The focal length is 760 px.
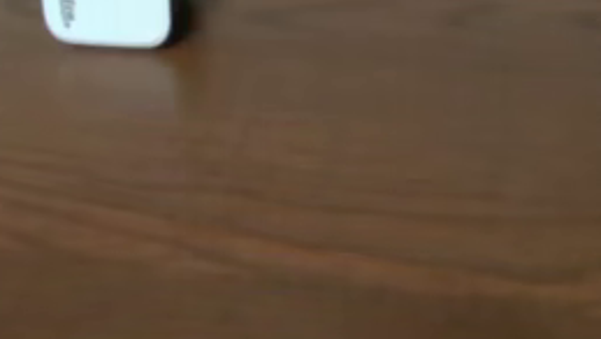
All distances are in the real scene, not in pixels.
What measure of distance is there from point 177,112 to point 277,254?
0.422 feet

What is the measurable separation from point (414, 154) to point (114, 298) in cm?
16.7

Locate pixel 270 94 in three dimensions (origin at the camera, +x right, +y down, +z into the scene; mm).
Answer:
(-18, -45, 445)

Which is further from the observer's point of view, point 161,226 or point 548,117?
point 548,117

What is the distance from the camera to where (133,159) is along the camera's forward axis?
0.400 m

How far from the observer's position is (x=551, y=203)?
0.363 metres

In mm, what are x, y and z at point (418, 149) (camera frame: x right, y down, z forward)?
(62, -11, 399)

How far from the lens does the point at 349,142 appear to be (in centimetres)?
40.6

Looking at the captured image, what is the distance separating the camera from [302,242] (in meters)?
0.348

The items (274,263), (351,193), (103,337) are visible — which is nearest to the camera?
(103,337)

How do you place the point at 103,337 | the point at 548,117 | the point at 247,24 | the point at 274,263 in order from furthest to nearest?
the point at 247,24
the point at 548,117
the point at 274,263
the point at 103,337

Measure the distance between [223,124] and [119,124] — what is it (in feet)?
0.196

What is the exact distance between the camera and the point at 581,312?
1.027 feet

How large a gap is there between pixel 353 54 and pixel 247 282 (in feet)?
0.662

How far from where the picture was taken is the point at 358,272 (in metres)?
0.333

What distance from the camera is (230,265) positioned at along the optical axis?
1.107 feet

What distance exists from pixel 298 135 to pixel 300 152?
1.5cm

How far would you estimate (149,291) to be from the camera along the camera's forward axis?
0.328 metres

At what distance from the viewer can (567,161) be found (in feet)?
1.275

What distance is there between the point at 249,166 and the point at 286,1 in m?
0.192

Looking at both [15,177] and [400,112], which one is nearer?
[15,177]

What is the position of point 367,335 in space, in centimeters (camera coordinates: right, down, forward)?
(2.6, 6.4, 30.6)

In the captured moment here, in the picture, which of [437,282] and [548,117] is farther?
[548,117]
